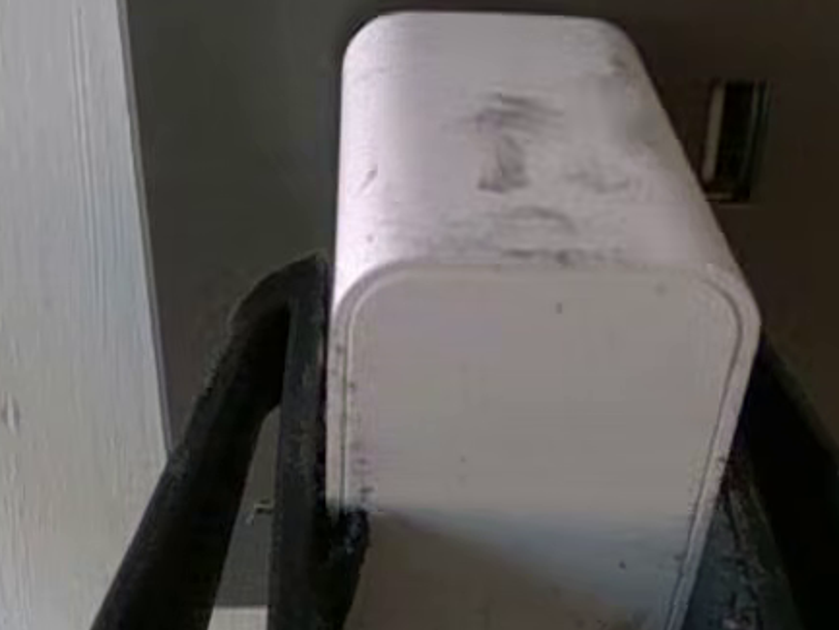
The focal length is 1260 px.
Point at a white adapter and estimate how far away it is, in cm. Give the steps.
Position in the image: (545, 309)
Opposite edges: (327, 396), (735, 415)
Span in pixels = sqrt((735 - 327)**2 + (415 - 396)**2) = 408 px
True span ~ 3.0 cm
Depth = focal length * true span / span in pixels = 1260 * 3.0 / 408 = 9.3 cm
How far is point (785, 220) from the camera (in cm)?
14.0
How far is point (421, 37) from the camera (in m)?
0.123
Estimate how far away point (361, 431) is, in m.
0.095
